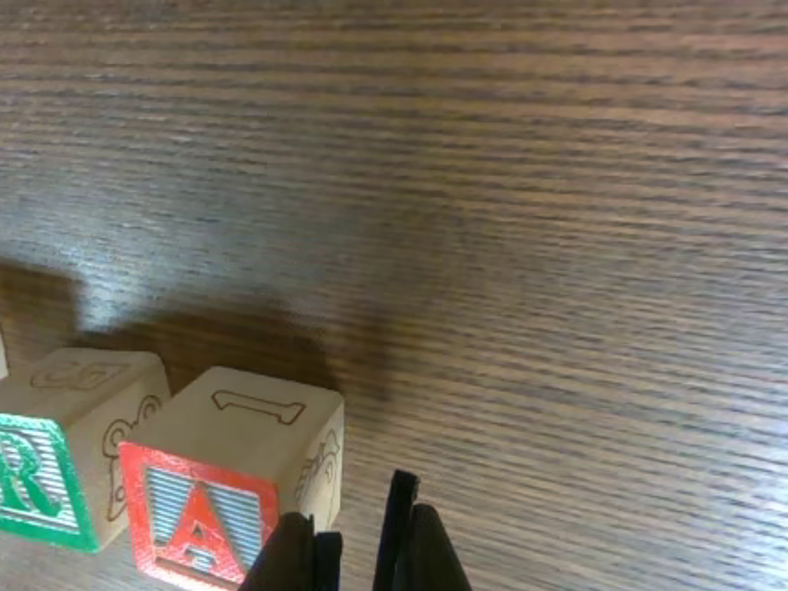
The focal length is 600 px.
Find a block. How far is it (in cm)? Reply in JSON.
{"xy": [42, 427], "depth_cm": 10.7}
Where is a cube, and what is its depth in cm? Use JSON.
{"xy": [234, 456], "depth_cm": 9.8}
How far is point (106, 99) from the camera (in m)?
0.111
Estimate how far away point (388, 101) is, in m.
0.093
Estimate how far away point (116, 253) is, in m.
0.124
